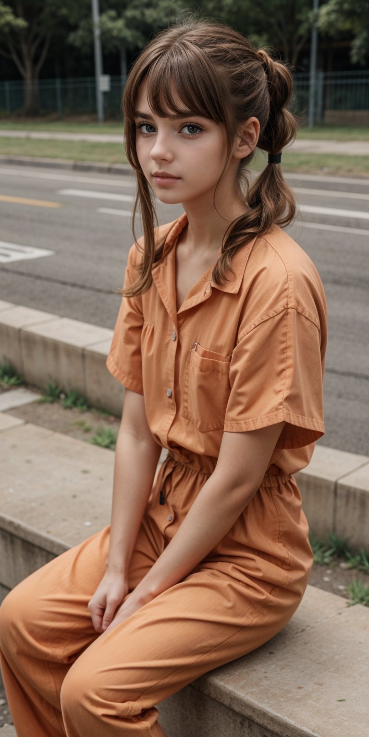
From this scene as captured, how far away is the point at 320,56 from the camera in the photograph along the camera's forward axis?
32.2 metres

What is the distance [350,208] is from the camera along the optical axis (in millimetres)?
11414

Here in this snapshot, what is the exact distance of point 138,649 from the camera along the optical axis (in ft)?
5.83

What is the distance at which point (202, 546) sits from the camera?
193cm

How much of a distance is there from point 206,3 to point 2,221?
20.4 m

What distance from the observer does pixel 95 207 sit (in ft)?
39.3

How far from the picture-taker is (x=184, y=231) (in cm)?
221

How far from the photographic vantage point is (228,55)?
6.00 feet

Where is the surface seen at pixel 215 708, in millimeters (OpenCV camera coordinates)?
(75, 834, 2021)

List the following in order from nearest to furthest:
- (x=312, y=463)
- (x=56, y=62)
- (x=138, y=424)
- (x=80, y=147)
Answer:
1. (x=138, y=424)
2. (x=312, y=463)
3. (x=80, y=147)
4. (x=56, y=62)

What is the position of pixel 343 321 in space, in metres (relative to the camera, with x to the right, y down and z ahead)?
(1.20, -0.35, 6.24)

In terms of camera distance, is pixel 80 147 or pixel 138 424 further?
pixel 80 147

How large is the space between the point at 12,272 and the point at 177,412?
6.02 metres

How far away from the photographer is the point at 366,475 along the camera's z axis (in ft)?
9.60

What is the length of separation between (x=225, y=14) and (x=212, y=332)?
93.3ft

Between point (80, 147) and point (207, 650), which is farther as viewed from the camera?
point (80, 147)

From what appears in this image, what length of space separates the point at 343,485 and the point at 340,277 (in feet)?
16.3

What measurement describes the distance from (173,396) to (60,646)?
2.23ft

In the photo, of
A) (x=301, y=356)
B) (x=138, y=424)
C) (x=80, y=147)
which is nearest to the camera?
(x=301, y=356)

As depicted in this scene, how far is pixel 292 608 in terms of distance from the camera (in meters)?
2.06

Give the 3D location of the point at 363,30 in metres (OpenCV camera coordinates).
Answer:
(5.47, -10.35, 25.27)

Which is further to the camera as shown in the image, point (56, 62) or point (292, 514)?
point (56, 62)

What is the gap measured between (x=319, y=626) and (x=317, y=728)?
48 cm
